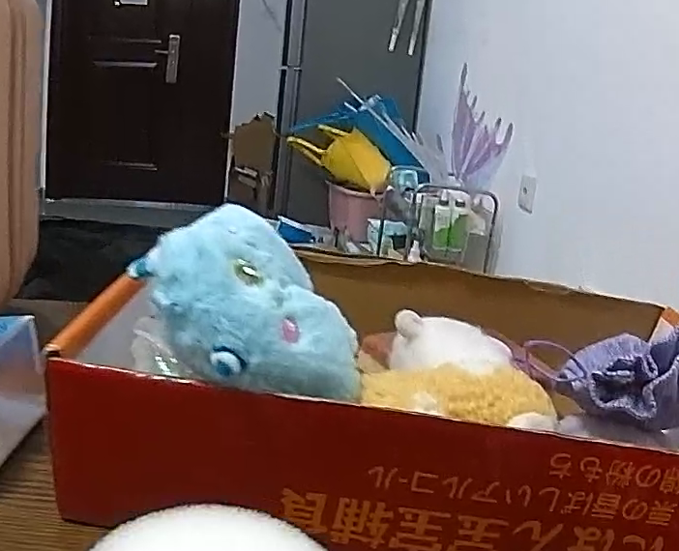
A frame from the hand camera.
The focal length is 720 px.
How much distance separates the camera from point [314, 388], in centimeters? It's 24.8 centimeters away.
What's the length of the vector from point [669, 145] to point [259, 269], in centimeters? Close to 121.2 centimeters.
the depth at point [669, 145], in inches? 49.1 inches.
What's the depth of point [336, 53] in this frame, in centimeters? Point [336, 53] sits about 291.6 centimeters away.
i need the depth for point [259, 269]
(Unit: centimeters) It's 25.9 centimeters away.
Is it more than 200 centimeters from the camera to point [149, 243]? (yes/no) no
